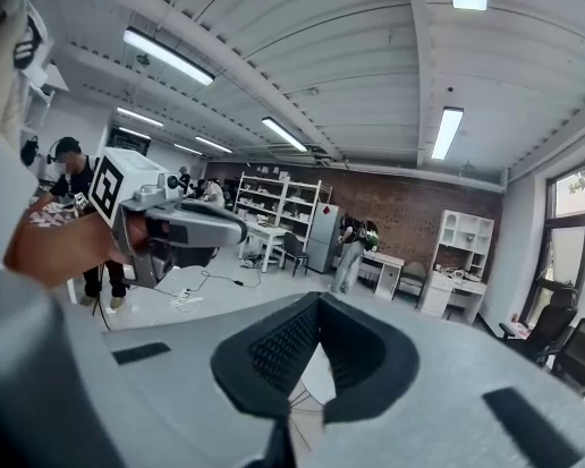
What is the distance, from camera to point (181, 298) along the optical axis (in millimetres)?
1893

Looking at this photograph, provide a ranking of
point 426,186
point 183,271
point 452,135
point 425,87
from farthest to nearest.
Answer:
point 426,186 > point 183,271 > point 452,135 > point 425,87

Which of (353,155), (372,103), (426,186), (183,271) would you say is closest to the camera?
(372,103)

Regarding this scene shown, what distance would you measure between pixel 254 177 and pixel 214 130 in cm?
189.8

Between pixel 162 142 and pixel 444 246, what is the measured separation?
9.328m

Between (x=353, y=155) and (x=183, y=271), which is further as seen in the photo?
(x=353, y=155)

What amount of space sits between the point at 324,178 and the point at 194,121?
409.3 cm

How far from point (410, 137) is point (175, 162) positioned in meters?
7.852

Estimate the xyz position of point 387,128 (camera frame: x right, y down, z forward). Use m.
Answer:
(1.516, -1.707, 2.197)

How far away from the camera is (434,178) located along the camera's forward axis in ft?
8.437

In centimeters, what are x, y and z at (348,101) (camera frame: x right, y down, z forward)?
(73.5, -182.9, 186.0)

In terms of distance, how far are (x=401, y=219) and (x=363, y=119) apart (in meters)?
2.238

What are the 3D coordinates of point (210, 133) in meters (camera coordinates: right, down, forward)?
(-2.749, -3.150, 4.782)

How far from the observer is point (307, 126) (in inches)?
110.81

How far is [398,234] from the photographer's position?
328.5cm

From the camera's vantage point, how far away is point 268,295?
99.47 inches

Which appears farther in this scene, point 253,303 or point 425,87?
point 253,303

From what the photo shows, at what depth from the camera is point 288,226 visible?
453.2cm

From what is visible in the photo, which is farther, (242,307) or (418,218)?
(418,218)

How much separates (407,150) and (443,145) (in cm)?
127.8

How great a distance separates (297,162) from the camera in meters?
4.836

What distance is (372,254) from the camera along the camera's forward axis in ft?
10.886

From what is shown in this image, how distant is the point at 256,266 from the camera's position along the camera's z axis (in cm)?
347.8
